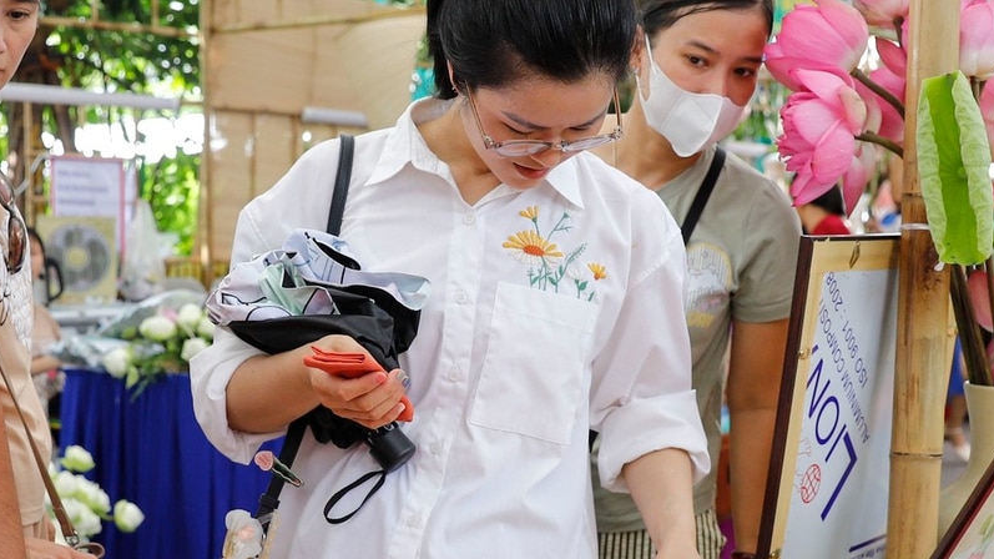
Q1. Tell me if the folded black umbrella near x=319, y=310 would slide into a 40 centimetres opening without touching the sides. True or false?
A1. true

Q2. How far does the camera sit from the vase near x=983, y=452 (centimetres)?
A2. It's about 208.6 centimetres away.

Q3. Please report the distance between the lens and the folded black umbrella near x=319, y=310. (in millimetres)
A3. 1859 millimetres.

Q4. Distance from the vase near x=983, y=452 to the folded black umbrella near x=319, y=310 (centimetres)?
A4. Just about 80.9 centimetres.

